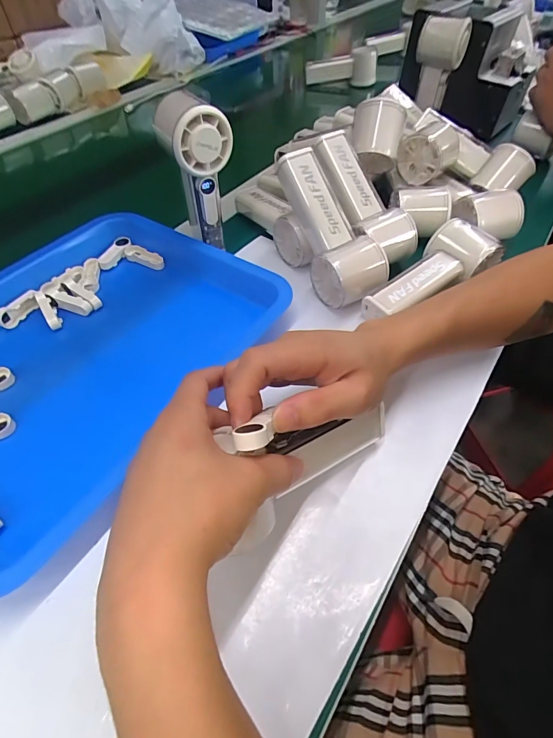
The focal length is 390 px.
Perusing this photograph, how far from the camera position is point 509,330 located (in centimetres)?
31.7

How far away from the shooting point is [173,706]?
0.120 m

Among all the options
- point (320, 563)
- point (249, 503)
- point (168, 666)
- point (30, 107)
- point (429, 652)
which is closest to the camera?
point (168, 666)

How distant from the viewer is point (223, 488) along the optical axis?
0.574 ft

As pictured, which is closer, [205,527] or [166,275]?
[205,527]

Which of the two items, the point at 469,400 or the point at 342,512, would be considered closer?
the point at 342,512

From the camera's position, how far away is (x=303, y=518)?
26.7 centimetres

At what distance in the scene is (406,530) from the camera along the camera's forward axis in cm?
26.2

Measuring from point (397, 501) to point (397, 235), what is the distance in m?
0.275

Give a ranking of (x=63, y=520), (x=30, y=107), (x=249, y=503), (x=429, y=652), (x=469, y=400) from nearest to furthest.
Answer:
(x=249, y=503)
(x=63, y=520)
(x=469, y=400)
(x=429, y=652)
(x=30, y=107)

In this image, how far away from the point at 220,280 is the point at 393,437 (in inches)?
9.11

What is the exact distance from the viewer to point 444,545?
1.380 ft

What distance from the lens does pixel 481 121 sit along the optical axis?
635 mm

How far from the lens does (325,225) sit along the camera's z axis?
0.376 m

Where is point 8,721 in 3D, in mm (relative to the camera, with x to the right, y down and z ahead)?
(-143, 188, 208)

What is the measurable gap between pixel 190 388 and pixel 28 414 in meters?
0.187

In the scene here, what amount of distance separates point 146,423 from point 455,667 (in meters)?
0.352

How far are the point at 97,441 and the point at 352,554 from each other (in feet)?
0.747

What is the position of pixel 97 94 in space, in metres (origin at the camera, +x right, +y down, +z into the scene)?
(-0.349, -0.533, 0.756)

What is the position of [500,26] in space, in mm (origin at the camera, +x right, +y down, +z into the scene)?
(343, -524, 596)

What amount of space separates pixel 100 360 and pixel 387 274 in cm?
29.4

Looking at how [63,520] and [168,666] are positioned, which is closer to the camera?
[168,666]

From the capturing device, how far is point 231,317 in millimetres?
399
